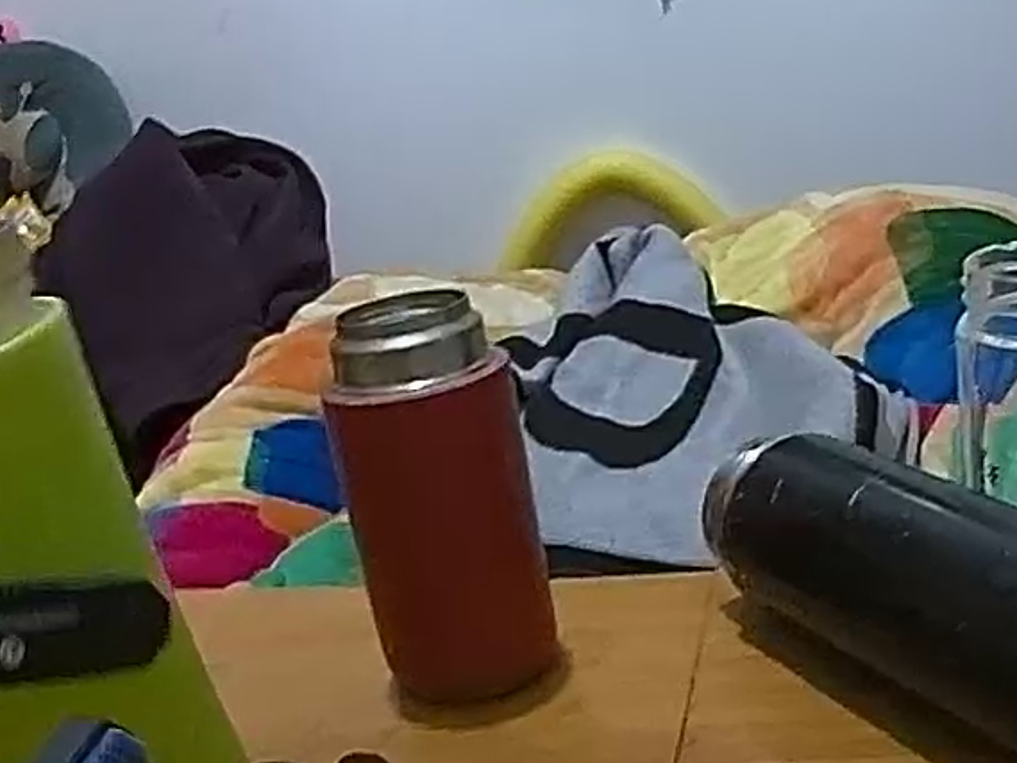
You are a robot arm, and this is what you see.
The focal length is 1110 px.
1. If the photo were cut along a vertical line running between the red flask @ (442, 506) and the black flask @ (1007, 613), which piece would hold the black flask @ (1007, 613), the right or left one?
right
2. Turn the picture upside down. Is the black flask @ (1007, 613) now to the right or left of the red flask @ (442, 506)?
left
